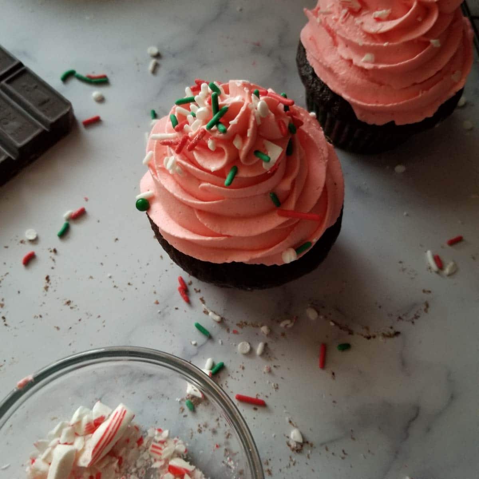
The distance from the camera to the green sprinkle at (x=91, y=79) comes out to 32 cm.
The distance from the camera to the scattered sprinkle at (x=250, y=400) comes out to 27 cm.
The distance from the camera to the cupcake at (x=241, y=186) comes out to 24 cm.
The distance from the camera to the red sprinkle at (x=299, y=215) comes out to 24 cm.
